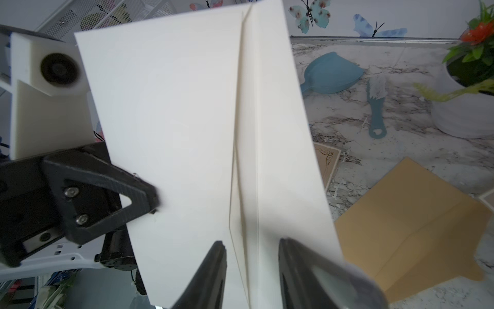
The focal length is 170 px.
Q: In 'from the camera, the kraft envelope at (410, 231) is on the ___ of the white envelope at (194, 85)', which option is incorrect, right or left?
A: left
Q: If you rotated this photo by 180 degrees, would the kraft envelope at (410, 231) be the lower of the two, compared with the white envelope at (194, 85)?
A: no
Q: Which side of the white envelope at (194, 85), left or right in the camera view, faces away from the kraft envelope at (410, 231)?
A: left
